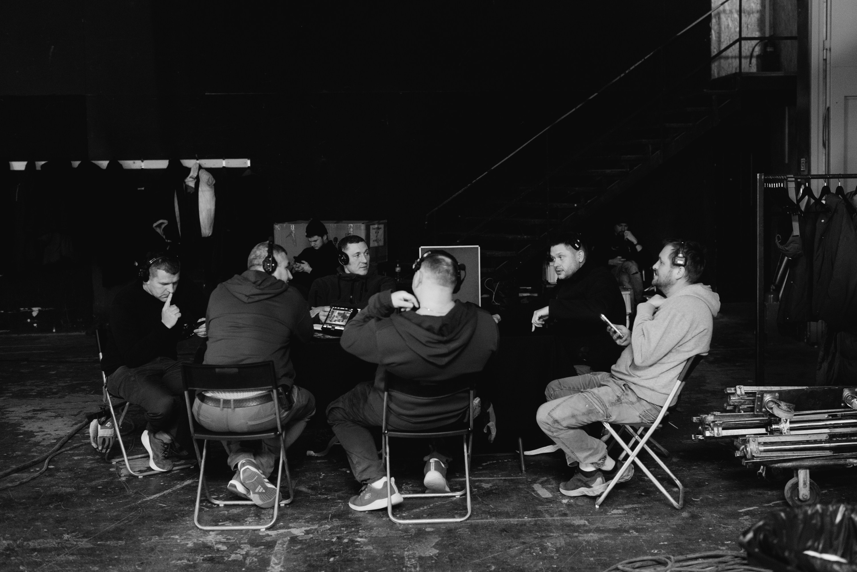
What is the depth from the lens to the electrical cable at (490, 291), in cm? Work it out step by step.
Edge pixels: (491, 277), (491, 304)
Actual size across the line of sight ~ 19.1 cm
Apparent size = 304 - 277 = 27 px
Focal length ~ 950 px
Depth = focal length * actual size / apparent size = 950 * 19.1 / 27 = 672.0 cm
